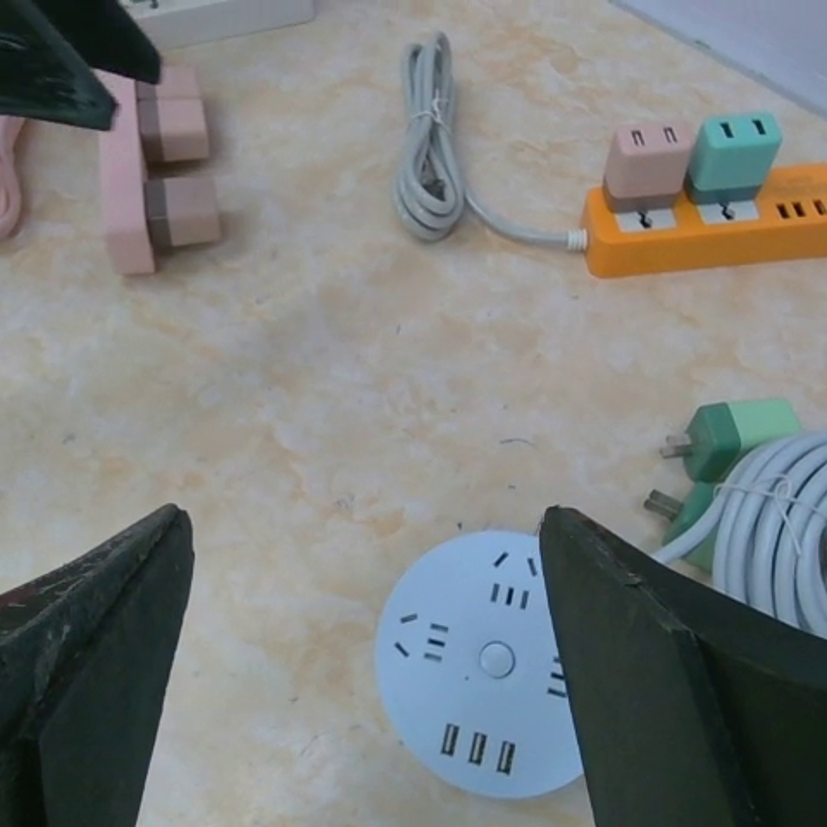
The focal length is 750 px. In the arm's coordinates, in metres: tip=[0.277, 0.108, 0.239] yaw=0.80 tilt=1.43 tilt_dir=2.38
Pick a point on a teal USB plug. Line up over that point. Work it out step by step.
Teal USB plug: pixel (738, 142)
Going straight down, the gripper lands at: (406, 714)
Offset right in the image ≈ 0.189 m
Offset up in the image ≈ 0.285 m
Image right, in the arm's axes = (cos(yaw), sin(yaw)) = (cos(0.80), sin(0.80)) = (0.697, 0.717)
Image up, in the arm's axes = (-sin(yaw), cos(yaw)) = (-0.717, 0.697)
Move = offset right · image right + offset up · image up = 0.189 · (0.697, 0.717) + 0.285 · (-0.717, 0.697) = (-0.073, 0.334) m
Target = tip + move = (0.277, 0.108) + (-0.073, 0.334) = (0.204, 0.442) m
Length of the move = √((-0.073)² + 0.334²) = 0.342 m
Lined up before the move (within 0.02 m)? 0.342 ≥ 0.02, so no
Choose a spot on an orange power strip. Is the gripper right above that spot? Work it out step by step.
Orange power strip: pixel (800, 219)
Going straight down, the gripper lands at: (406, 714)
Offset right in the image ≈ 0.235 m
Offset up in the image ≈ 0.269 m
Image right, in the arm's axes = (cos(yaw), sin(yaw)) = (cos(0.80), sin(0.80)) = (0.697, 0.717)
Image up, in the arm's axes = (-sin(yaw), cos(yaw)) = (-0.717, 0.697)
Move = offset right · image right + offset up · image up = 0.235 · (0.697, 0.717) + 0.269 · (-0.717, 0.697) = (-0.029, 0.356) m
Target = tip + move = (0.277, 0.108) + (-0.029, 0.356) = (0.248, 0.464) m
Length of the move = √((-0.029)² + 0.356²) = 0.357 m
Lined up (within 0.02 m)? 0.357 ≥ 0.02, so no
